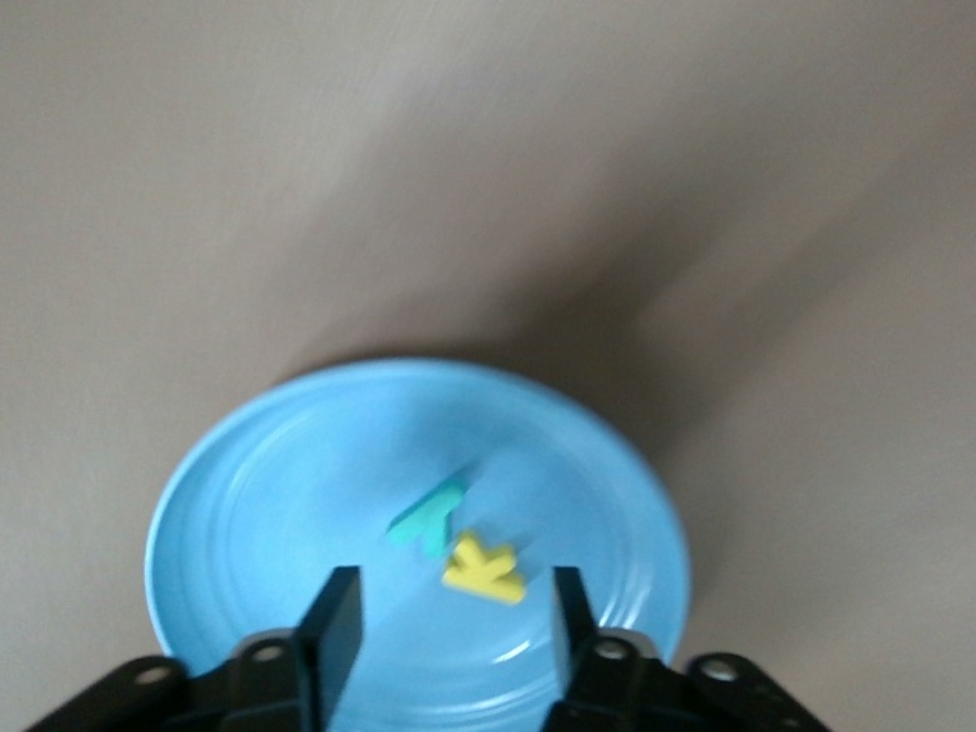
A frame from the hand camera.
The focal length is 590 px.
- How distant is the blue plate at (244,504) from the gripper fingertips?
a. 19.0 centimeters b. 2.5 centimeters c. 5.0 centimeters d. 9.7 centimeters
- d
